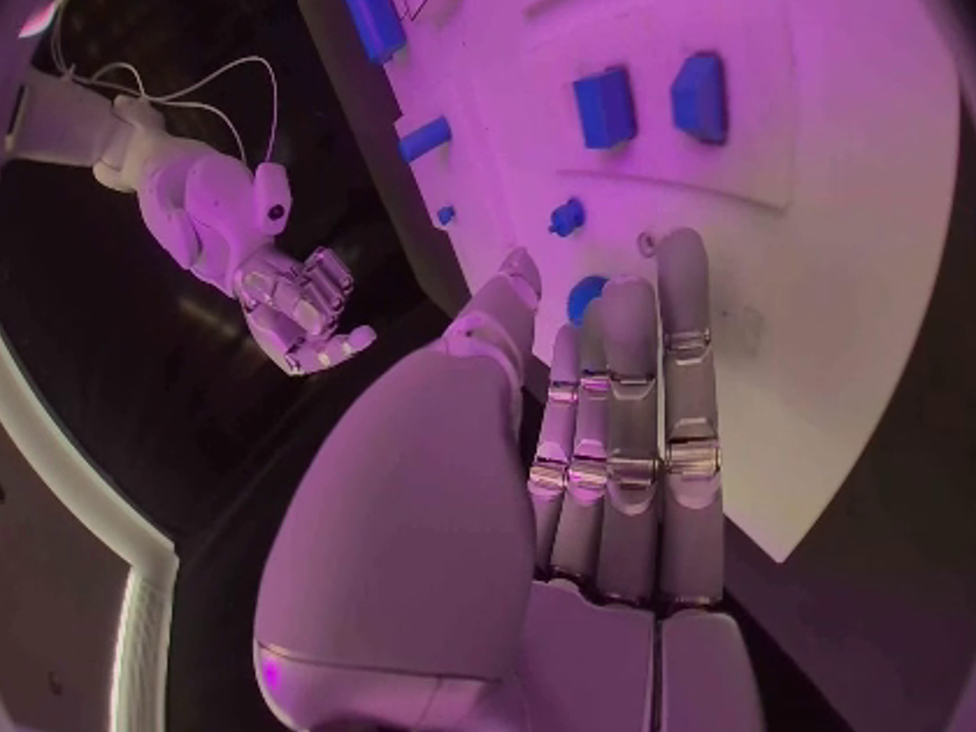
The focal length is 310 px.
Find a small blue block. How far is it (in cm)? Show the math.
Position in the image: (607, 112)
Endpoints: (599, 75), (613, 144)
Apparent span = √((613 - 599)² + (144 - 75)²) = 70 px
Real span ≈ 2.0 cm
Depth = focal length · real span / apparent span = 310 · 2.0 / 70 = 8.9 cm
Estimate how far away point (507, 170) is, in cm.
18.8
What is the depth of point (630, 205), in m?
0.124
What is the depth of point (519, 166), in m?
0.176
